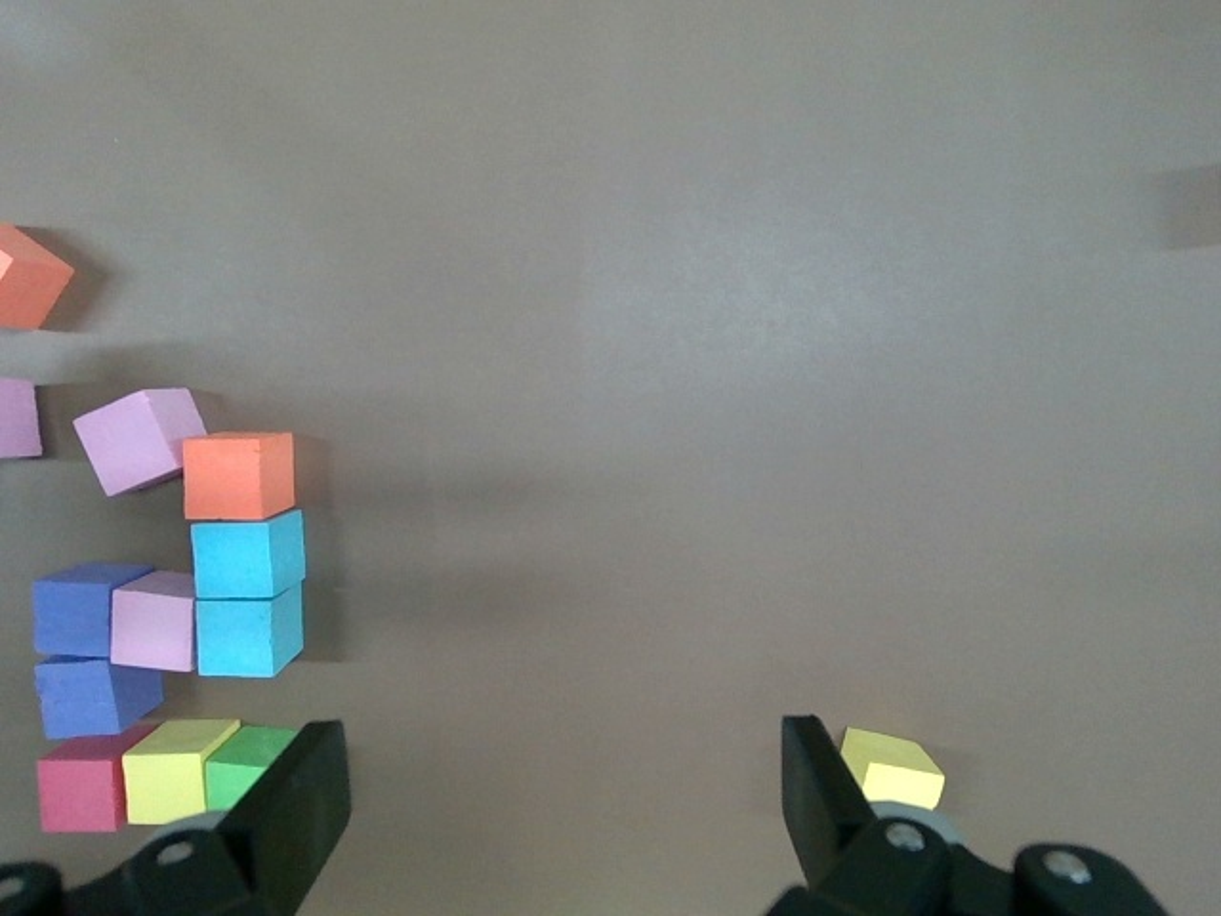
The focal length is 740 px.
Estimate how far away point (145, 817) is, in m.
0.588
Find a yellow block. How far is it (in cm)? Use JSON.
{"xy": [163, 768], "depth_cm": 58.2}
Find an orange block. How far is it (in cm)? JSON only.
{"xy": [239, 478], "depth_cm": 55.5}
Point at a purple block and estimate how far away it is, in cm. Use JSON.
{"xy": [134, 437], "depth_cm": 54.6}
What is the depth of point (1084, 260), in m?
0.585
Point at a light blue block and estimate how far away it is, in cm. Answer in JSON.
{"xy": [243, 558], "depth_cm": 56.4}
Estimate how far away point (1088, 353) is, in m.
0.594
